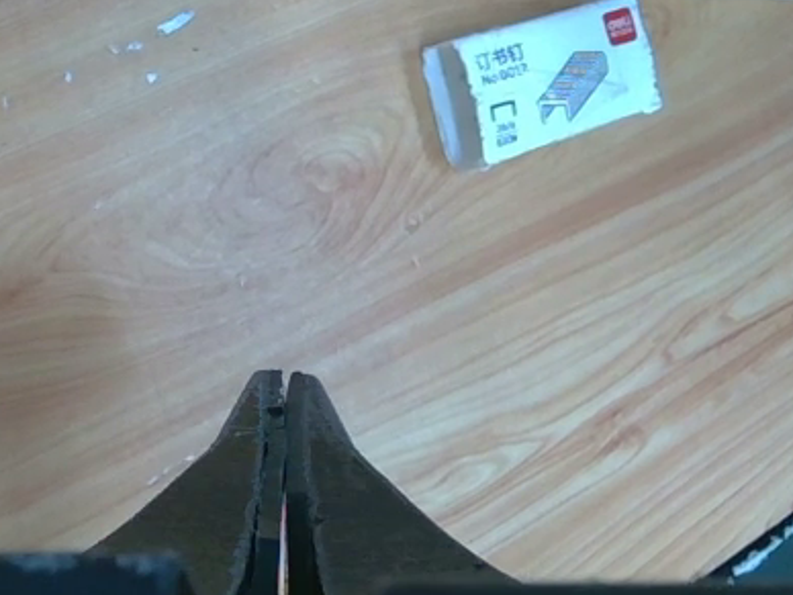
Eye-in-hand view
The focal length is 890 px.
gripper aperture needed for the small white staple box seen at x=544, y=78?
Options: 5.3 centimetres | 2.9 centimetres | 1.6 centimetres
2.9 centimetres

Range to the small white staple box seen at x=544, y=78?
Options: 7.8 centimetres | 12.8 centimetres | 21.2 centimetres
21.2 centimetres

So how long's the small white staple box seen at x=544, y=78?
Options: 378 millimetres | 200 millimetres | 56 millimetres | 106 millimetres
56 millimetres

